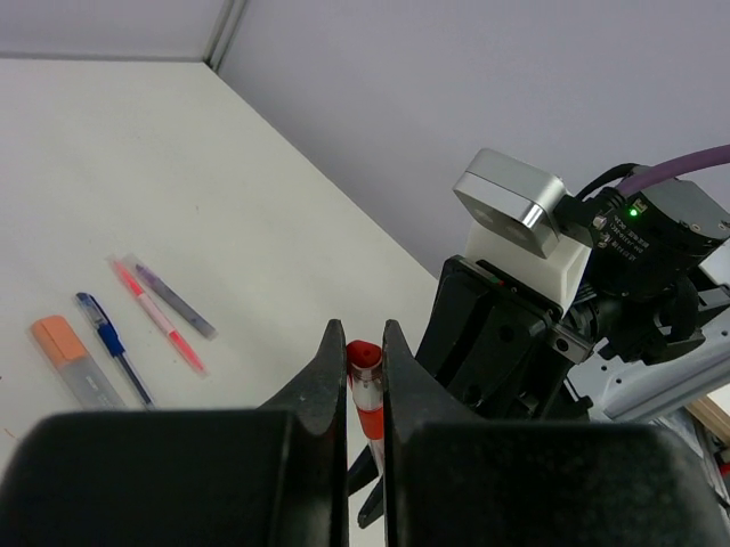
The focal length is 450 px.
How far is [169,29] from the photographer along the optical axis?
72.4 cm

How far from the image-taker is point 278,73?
82.4 cm

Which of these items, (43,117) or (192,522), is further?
(43,117)

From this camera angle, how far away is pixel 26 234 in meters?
0.402

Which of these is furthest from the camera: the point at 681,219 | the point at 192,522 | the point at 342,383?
the point at 681,219

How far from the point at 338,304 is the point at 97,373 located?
29.7 centimetres

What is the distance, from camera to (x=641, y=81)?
61.6 cm

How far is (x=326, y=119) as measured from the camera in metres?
0.821

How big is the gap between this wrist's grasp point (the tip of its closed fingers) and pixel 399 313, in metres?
0.509

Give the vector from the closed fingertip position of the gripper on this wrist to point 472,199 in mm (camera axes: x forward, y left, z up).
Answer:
(42, -45, 51)

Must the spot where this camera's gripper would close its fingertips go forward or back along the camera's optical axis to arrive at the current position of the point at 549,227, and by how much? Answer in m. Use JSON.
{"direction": "forward", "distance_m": 0.031}

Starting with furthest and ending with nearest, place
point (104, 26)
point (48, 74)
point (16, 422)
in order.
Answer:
point (104, 26), point (48, 74), point (16, 422)

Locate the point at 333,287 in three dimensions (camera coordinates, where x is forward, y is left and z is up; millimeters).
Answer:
(606, 51, -16)

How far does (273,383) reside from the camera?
0.453 meters

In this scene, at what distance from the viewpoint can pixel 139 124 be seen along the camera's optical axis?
589 mm

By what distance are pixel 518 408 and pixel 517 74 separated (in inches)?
23.64

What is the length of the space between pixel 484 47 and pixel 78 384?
0.676 m

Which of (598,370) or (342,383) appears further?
(598,370)

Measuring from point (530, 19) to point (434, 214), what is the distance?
33.3 cm

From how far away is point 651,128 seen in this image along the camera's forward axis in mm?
632

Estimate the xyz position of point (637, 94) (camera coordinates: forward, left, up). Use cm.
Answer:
(62.4, -37.5, 25.7)

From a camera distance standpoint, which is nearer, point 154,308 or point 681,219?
point 681,219

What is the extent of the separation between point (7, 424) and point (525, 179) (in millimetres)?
368

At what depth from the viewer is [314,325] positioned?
0.538 m

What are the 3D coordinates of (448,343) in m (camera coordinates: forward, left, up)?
(0.217, -0.038, -0.033)

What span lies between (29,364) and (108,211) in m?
0.192

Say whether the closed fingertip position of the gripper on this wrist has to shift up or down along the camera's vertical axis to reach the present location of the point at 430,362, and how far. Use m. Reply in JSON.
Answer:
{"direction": "down", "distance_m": 0.025}
